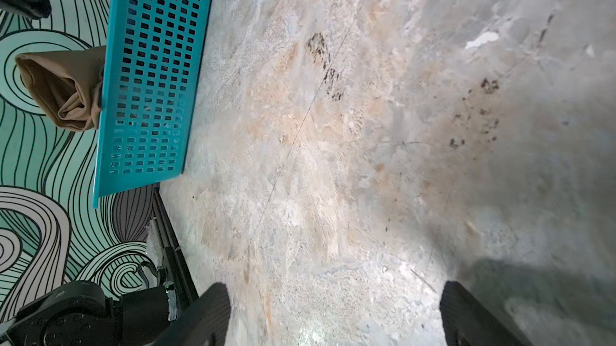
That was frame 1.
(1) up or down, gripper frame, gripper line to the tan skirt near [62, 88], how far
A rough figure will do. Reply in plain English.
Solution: Just 4 mm up.
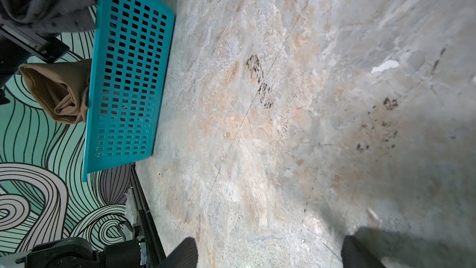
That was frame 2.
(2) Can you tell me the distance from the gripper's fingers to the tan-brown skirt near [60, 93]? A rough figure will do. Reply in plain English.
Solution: About 410 mm straight-line.
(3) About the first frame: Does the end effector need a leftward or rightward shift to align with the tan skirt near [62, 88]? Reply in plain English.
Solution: For the tan skirt near [62, 88], it's left.
